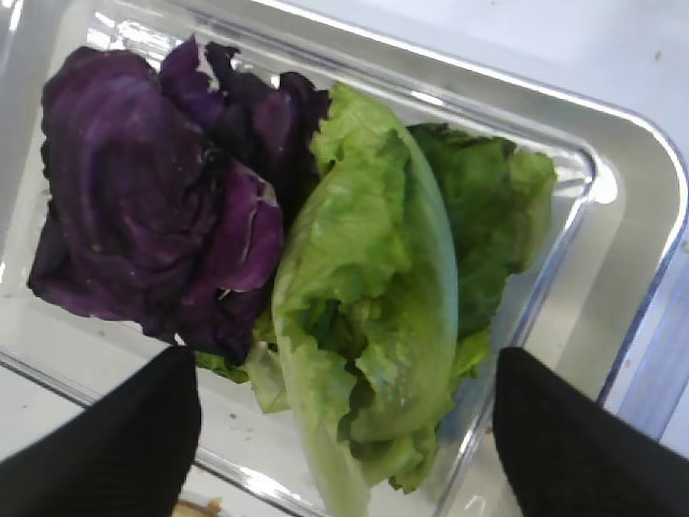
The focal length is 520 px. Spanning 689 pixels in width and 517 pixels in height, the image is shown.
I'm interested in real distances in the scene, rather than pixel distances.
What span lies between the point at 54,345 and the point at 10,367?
1.04 inches

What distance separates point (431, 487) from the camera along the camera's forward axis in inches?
8.21

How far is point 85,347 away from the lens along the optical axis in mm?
233

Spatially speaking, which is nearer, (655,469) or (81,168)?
(655,469)

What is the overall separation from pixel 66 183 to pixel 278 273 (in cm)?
7.9

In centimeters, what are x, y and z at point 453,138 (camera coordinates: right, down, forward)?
(3.3, -3.2, 16.4)

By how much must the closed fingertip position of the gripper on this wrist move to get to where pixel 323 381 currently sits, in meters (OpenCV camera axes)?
(-0.008, 0.012, 0.049)

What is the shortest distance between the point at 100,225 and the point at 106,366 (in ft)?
0.28

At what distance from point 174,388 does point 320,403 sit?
0.07 meters

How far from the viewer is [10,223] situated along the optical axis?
237 millimetres

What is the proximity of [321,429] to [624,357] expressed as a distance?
11.2cm

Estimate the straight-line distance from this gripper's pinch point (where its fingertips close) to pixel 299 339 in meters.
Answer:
0.05

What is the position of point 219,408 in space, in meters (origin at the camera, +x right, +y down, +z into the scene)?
(-0.054, 0.070, 0.223)

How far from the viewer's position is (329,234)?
14.2 cm

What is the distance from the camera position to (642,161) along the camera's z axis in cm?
17.9

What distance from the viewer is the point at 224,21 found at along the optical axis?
0.21m

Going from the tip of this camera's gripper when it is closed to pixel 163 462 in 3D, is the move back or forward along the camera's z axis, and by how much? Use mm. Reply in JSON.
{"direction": "back", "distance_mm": 20}

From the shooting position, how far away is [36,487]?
6.7cm

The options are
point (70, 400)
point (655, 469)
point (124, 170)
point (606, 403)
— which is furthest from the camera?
point (70, 400)

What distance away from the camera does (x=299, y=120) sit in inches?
6.94

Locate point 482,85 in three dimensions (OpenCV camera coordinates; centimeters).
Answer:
(4.7, -5.5, 18.5)

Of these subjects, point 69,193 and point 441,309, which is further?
point 69,193

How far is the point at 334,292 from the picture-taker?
134 millimetres

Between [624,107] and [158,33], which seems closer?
[624,107]

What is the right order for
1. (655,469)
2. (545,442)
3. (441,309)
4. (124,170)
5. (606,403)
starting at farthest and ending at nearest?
(606,403) → (124,170) → (441,309) → (545,442) → (655,469)

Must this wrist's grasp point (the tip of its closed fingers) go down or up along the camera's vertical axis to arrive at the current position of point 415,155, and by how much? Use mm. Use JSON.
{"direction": "up", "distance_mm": 58}

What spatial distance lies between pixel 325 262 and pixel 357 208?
0.02 metres
